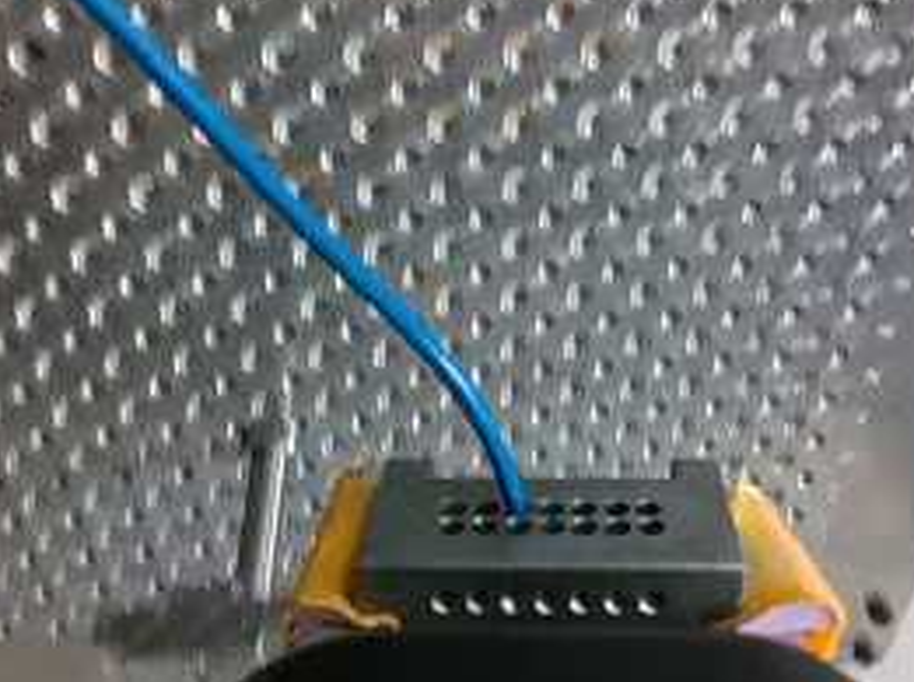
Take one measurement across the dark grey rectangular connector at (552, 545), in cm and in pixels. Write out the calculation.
True size ~ 4.1 cm
Opposite edges: (365, 545), (737, 545)
Size in pixels = 737 - 365 = 372 px
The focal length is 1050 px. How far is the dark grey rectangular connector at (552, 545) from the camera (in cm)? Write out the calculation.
Depth = focal length * true size / size in pixels = 1050 * 4.1 / 372 = 11.6 cm
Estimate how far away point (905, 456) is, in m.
0.387
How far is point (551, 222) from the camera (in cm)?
30.4
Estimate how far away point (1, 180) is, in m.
0.278
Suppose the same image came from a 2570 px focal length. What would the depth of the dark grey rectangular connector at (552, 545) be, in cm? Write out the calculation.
Depth = focal length * true size / size in pixels = 2570 * 4.1 / 372 = 28.3 cm
